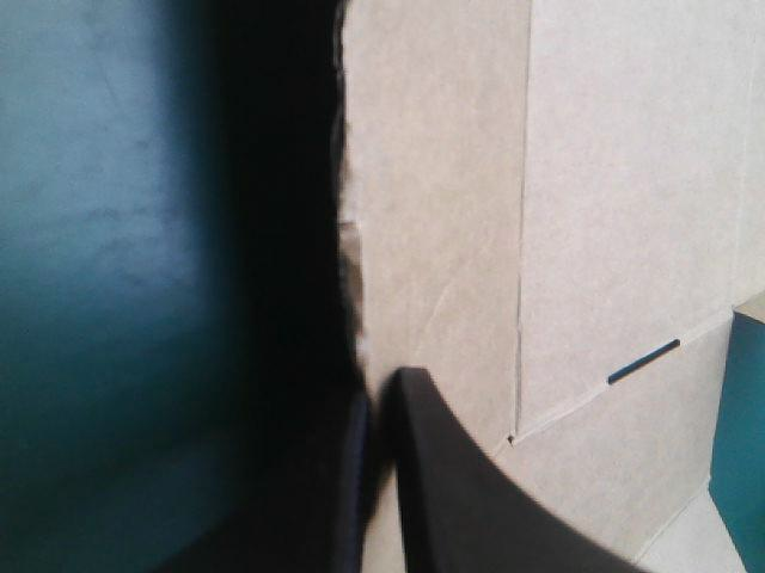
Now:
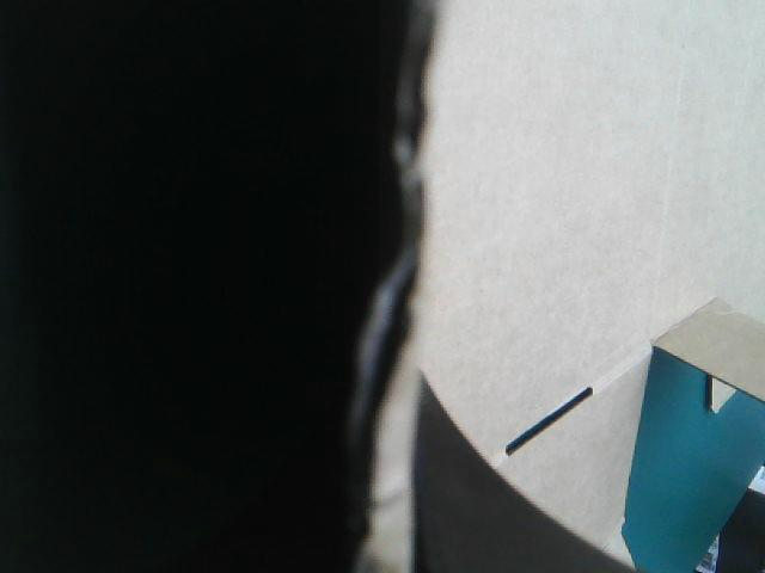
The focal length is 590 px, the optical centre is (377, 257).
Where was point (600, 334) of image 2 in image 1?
[686, 292]
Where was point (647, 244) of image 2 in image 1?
[726, 215]
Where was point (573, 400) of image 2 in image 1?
[663, 348]
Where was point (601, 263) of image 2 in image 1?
[686, 227]
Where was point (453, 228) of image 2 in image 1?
[568, 183]
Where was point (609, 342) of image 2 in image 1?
[693, 300]
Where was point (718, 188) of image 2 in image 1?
out of view
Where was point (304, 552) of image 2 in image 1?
on the gripper
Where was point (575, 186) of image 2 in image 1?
[663, 158]
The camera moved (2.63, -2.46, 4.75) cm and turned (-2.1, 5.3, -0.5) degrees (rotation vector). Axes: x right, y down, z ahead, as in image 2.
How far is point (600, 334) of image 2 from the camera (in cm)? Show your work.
Same point in image 1: (686, 292)
Lens distortion: small
Corrected for the turn = (686, 292) rotated by (2.1, -5.3, 0.5) degrees = (619, 272)
Shift in y = 272 − 334 = -62 px
Pixels from centre = 272 − 257 = 15 px
Depth = (focal length × move down − pixels from centre × move ahead) / shift = (590 × (-2.46) − 15 × 4.75) / (-62) = (-1451.4 − 71.25) / (-62) = -1522.65 / (-62) = 24.6 cm
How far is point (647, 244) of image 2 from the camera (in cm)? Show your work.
Same point in image 1: (726, 215)
Lens distortion: small
Corrected for the turn = (726, 215) rotated by (2.1, -5.3, 0.5) degrees = (657, 198)
Shift in y = 198 − 244 = -46 px
Pixels from centre = 198 − 257 = -59 px
Depth = (focal length × move down − pixels from centre × move ahead) / shift = (590 × (-2.46) − (-59) × 4.75) / (-46) = (-1451.4 − (-280.25)) / (-46) = -1171.15 / (-46) = 25.5 cm
